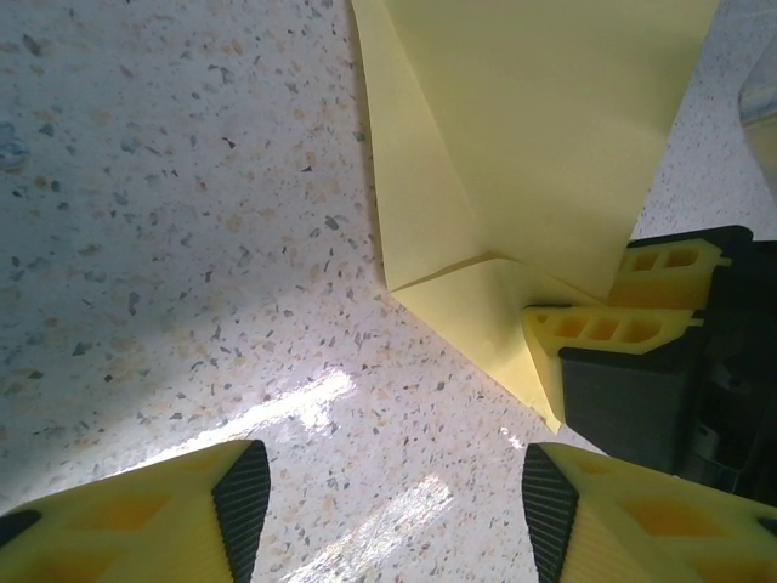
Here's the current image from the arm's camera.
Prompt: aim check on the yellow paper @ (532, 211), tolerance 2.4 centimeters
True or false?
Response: false

